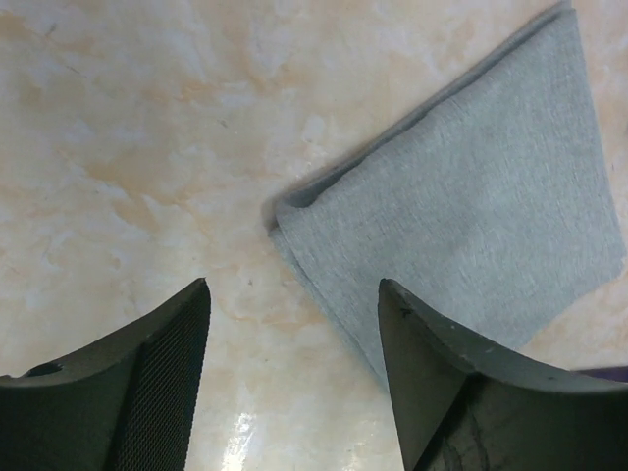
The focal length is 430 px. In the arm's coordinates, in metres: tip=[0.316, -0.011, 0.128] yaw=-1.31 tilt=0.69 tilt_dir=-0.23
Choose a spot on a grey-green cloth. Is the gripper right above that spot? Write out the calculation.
Grey-green cloth: at (465, 211)
Going straight down, the gripper lands at: (225, 219)
Gap right in the picture ≈ 0.180 m
Gap up in the picture ≈ -0.010 m
Picture right, in the arm's axes = (cos(yaw), sin(yaw)) = (cos(-1.31), sin(-1.31)) = (0.258, -0.966)
Picture up, in the arm's axes = (-sin(yaw), cos(yaw)) = (0.966, 0.258)
Move = gap right × picture right + gap up × picture up = 0.180 × (0.258, -0.966) + (-0.010) × (0.966, 0.258) = (0.037, -0.176) m
Goal = tip + move = (0.316, -0.011) + (0.037, -0.176) = (0.353, -0.187) m
Distance to move = √(0.037² + (-0.176)²) = 0.180 m
Lined up (within 0.02 m)? 0.180 ≥ 0.02, so no
